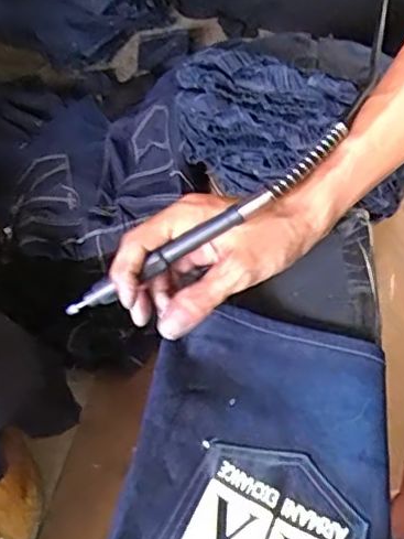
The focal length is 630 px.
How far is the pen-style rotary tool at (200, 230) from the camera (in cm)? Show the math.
Edges: (72, 316), (347, 131)
True size across the line of sight ≈ 23.4 cm
Size in the image = √((347 − 72)² + (316 − 131)²) = 331 px
Distance from the camera = focal length × true size / size in the image = 630 × 23.4 / 331 = 44.5 cm
